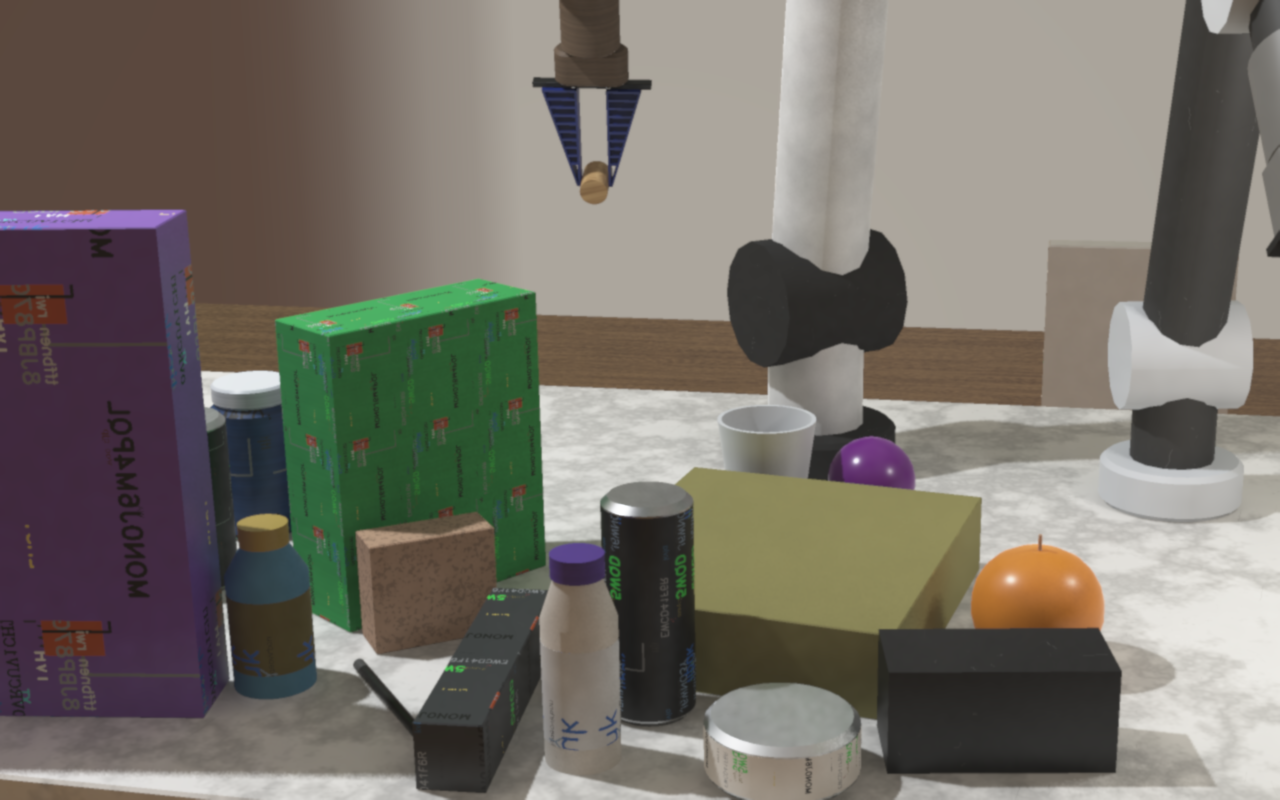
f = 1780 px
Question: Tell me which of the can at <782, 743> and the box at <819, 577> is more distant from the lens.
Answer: The box.

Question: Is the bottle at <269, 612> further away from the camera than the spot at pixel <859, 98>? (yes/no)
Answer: No.

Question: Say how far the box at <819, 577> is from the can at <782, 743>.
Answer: 18.5 centimeters.

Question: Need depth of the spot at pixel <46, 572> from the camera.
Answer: 102.7 centimeters.

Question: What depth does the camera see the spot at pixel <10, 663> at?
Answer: 104.5 centimeters.

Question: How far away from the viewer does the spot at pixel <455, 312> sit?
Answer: 117.0 centimeters.

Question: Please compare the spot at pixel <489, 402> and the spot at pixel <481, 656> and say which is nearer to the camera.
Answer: The spot at pixel <481, 656>.

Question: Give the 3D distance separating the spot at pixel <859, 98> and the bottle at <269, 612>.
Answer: 60.1 centimeters.

